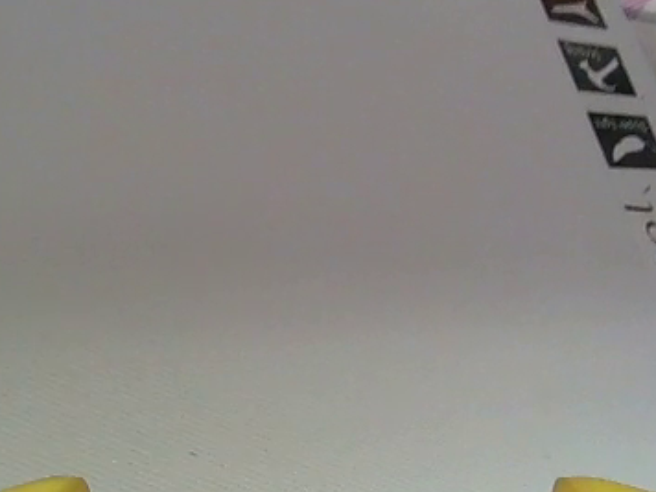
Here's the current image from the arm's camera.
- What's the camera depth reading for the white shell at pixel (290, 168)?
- 16.8 centimetres
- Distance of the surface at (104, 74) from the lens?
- 15.8 centimetres
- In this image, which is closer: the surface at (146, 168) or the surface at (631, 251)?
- The surface at (146, 168)
